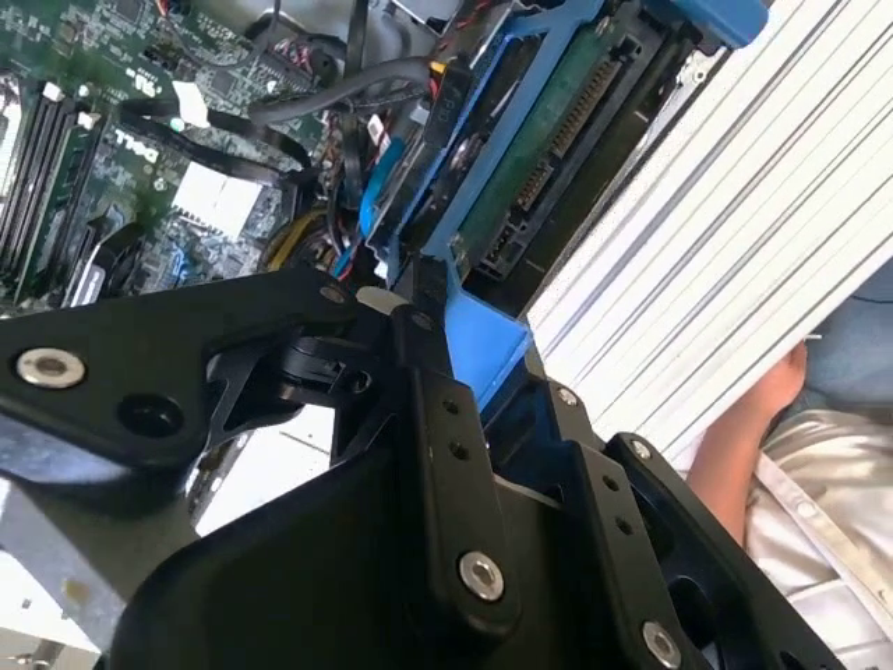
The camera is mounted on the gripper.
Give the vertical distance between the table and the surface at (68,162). about 4.9 cm
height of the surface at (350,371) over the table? about 30.5 cm
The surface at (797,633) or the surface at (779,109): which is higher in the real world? the surface at (797,633)
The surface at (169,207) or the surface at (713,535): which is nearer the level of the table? the surface at (169,207)
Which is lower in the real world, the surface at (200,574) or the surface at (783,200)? the surface at (783,200)
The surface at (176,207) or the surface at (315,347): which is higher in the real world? the surface at (315,347)
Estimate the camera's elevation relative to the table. about 39.4 cm
